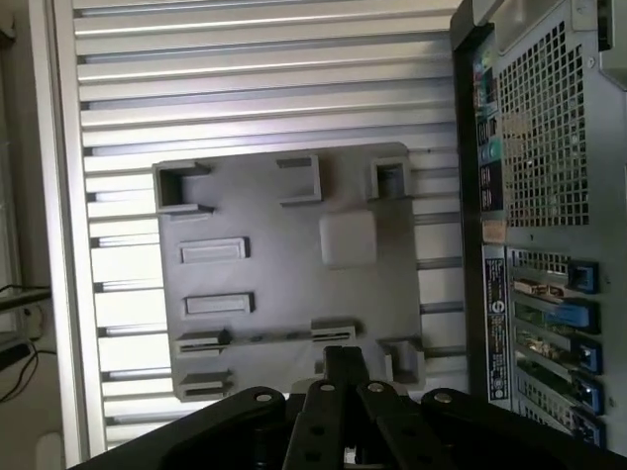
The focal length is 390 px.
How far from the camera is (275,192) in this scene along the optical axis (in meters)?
0.331

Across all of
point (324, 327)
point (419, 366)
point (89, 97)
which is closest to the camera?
point (419, 366)

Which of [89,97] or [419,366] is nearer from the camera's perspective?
[419,366]

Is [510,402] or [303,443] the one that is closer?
[303,443]

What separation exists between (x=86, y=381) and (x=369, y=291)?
262mm

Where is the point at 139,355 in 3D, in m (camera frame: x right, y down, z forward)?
(-0.153, 0.106, 0.340)

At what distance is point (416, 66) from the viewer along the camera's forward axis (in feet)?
1.109

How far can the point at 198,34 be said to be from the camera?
34.1cm

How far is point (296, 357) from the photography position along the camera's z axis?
0.330m

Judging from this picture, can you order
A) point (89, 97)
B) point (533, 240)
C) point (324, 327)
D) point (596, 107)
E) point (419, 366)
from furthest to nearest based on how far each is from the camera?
point (89, 97)
point (324, 327)
point (419, 366)
point (533, 240)
point (596, 107)

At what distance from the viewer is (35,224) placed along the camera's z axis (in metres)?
1.134

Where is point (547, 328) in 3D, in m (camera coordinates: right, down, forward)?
(0.156, 0.062, 0.257)

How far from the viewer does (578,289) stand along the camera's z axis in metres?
0.203

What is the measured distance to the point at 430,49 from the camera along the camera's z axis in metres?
0.337

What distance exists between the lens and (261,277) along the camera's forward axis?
0.331 m

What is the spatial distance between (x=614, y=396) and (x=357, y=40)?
310 mm

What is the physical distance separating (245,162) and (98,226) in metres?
0.142

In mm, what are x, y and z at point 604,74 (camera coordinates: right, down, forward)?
(136, -75, 181)

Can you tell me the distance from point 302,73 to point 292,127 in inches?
1.87

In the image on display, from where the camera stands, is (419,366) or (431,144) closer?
(419,366)

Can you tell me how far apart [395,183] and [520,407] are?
0.206 m

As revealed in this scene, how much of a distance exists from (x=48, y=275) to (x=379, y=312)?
116.7cm

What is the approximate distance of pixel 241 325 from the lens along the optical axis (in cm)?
33.1
